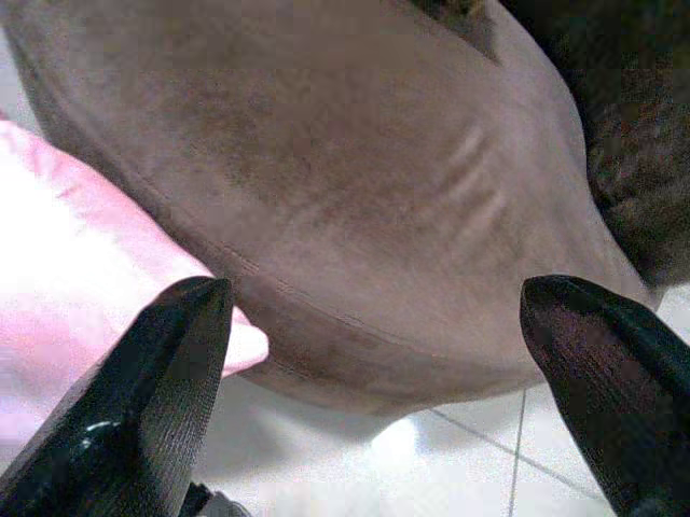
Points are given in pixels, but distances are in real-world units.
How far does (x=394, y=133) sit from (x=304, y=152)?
0.063m

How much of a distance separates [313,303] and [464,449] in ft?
1.520

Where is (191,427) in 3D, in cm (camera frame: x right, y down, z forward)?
(-2.6, 3.0, 7.6)

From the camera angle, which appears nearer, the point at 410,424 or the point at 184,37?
the point at 184,37

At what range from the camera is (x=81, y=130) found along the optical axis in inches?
10.67

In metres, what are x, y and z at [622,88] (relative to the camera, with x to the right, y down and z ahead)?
(0.277, -0.166, 0.438)

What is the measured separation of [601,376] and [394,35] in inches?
12.18

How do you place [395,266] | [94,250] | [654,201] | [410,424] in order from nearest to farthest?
[94,250]
[395,266]
[654,201]
[410,424]

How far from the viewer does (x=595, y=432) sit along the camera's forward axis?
0.077m

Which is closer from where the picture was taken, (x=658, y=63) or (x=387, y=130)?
(x=387, y=130)

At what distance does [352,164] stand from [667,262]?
30.5cm

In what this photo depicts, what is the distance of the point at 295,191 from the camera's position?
0.264m

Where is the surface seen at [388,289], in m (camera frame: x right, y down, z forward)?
(0.027, 0.021, 0.274)

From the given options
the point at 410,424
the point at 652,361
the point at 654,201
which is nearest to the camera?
the point at 652,361

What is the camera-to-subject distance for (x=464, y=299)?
28.9cm

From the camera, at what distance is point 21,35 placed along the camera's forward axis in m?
0.281

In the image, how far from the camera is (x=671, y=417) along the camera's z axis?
6.1cm

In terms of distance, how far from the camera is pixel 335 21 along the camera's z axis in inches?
12.19

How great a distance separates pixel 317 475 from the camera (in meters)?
0.535

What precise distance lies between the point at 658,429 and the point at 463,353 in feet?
0.809

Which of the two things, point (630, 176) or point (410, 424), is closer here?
point (630, 176)

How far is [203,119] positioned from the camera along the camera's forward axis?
0.862 feet

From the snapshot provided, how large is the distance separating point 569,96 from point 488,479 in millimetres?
501
